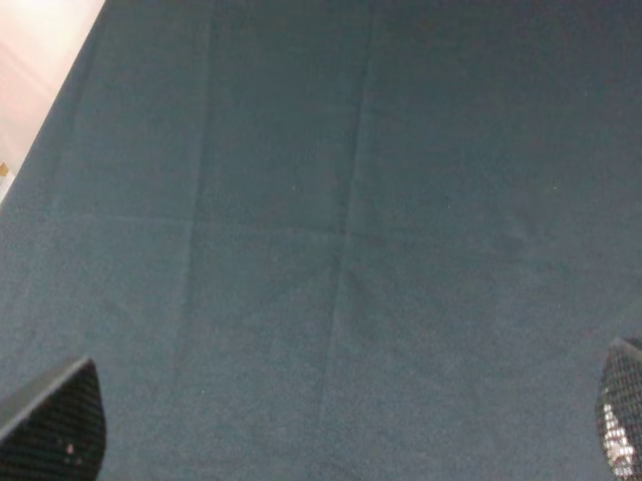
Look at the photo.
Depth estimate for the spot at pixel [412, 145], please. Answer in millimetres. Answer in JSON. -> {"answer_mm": 471}
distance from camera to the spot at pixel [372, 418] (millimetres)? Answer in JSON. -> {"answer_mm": 364}
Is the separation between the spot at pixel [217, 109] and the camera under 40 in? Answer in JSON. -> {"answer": true}
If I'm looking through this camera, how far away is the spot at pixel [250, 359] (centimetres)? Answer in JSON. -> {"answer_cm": 38.7}
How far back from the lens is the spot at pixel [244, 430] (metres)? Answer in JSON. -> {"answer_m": 0.361}
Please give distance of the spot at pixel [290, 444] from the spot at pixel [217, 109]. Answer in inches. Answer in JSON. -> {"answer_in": 10.8}
